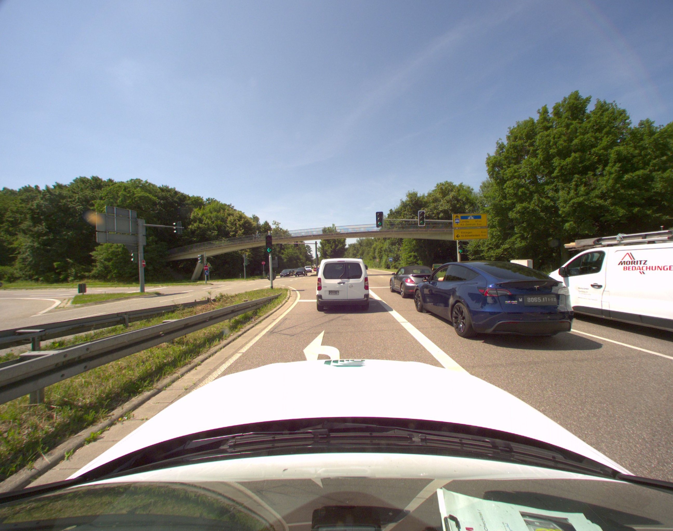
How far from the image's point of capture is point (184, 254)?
4717 centimetres

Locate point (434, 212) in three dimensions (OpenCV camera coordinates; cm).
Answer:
(1335, -730, 3591)

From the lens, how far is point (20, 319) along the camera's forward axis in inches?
414

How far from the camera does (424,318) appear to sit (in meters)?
7.09

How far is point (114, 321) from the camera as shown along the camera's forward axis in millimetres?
6175

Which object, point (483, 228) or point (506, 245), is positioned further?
point (506, 245)

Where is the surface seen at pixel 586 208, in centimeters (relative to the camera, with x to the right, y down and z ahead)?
(1657, -374, 1703)

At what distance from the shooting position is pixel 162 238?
50492mm

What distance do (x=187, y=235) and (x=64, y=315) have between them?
44.5 meters

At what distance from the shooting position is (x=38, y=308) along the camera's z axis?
588 inches

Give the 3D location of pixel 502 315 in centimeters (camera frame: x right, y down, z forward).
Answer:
(286, 91, 447)

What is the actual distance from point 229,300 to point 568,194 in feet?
73.5

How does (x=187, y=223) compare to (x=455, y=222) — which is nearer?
(x=455, y=222)

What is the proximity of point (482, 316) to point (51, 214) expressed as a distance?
222 ft

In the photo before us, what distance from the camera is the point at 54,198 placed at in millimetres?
44371

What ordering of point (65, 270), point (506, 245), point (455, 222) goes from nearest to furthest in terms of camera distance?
point (455, 222)
point (506, 245)
point (65, 270)

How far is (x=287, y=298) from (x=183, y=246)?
5364 cm

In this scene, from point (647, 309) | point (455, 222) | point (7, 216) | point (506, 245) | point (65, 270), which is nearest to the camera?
point (647, 309)

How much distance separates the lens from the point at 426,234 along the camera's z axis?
34.4m

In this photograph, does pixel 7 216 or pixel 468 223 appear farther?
pixel 7 216

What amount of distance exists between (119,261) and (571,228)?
194 feet

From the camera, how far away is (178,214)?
168ft

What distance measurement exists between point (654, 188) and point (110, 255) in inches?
2501
